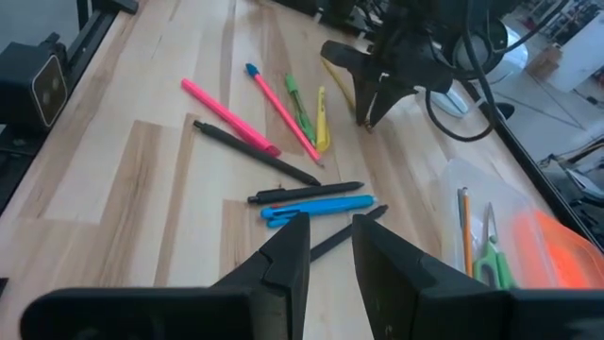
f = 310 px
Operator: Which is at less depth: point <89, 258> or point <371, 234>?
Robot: point <371, 234>
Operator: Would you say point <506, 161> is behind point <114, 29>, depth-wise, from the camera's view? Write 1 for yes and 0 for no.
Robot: 1
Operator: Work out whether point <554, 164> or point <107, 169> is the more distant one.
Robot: point <554, 164>
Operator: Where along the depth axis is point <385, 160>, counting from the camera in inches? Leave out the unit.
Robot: 16.6
